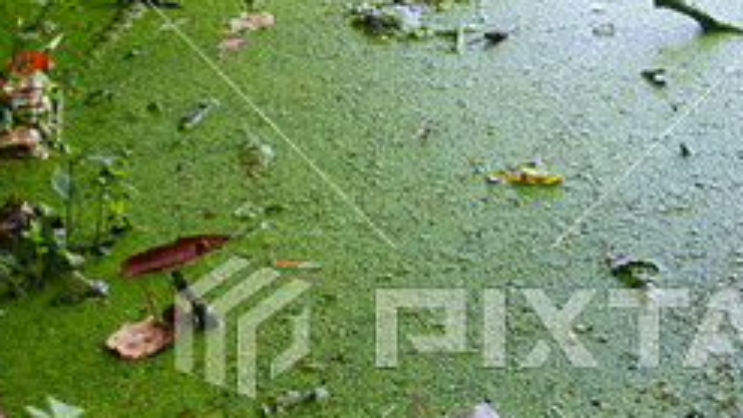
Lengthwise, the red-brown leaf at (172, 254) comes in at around 0.1 m.
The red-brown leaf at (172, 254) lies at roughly 1.7 m from the camera.
